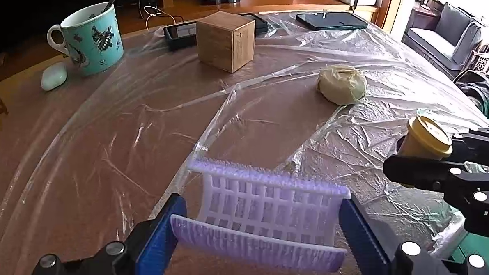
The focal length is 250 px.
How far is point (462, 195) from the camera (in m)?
0.098
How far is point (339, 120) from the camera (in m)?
0.254
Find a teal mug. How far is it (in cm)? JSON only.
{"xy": [91, 34], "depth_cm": 24.8}
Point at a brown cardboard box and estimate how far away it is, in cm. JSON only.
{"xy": [226, 36], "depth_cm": 26.5}
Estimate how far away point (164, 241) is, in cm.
8.5
